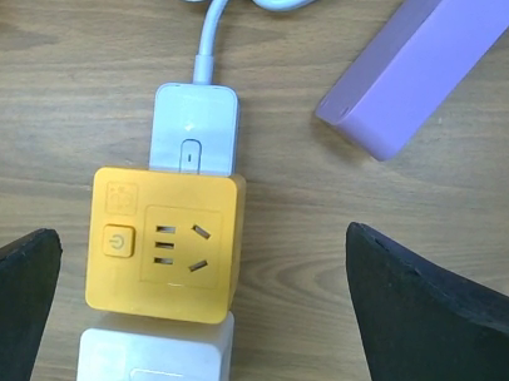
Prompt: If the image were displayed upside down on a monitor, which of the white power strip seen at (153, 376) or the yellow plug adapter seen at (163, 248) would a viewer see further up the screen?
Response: The white power strip

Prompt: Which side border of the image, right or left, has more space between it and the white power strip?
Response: Right

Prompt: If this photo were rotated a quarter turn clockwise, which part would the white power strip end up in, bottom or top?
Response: Top

